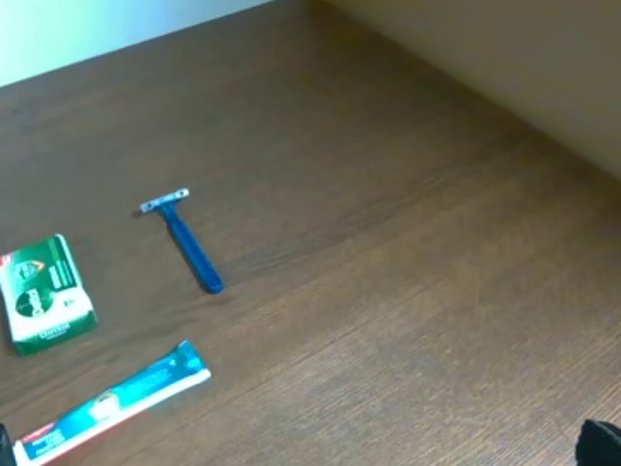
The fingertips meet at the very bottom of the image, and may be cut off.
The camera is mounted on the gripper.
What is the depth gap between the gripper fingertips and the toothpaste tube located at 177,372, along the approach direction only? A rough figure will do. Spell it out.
two hundred forty-three millimetres
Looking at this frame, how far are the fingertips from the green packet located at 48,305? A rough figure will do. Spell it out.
three hundred fifty millimetres
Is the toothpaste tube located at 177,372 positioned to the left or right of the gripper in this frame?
left
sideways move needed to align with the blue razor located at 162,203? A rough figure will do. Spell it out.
one hundred ten millimetres to the left
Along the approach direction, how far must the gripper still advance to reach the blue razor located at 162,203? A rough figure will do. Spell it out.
four hundred millimetres
